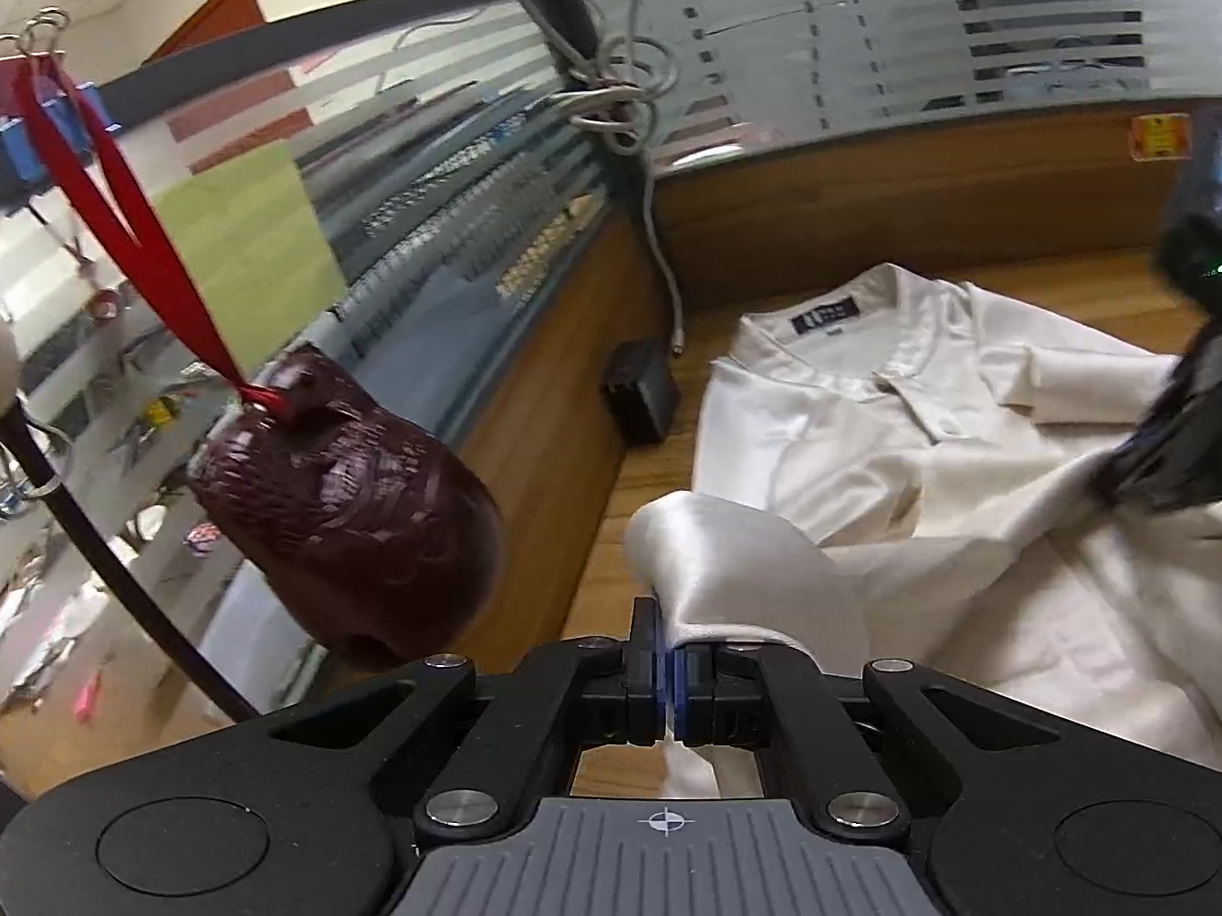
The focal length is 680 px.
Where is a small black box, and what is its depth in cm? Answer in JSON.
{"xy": [641, 391], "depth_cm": 46.0}
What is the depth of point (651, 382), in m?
0.474
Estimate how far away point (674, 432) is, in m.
0.490
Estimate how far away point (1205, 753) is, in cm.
19.6
